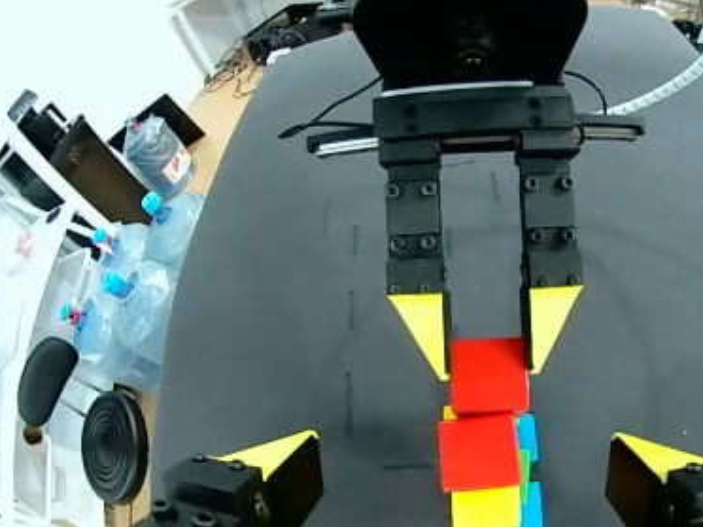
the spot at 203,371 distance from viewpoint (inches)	14.0
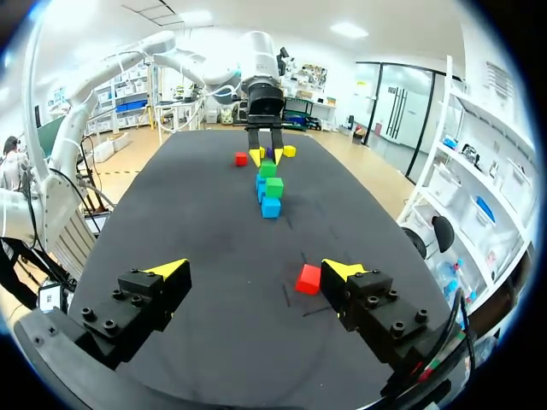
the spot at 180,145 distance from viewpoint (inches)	24.0
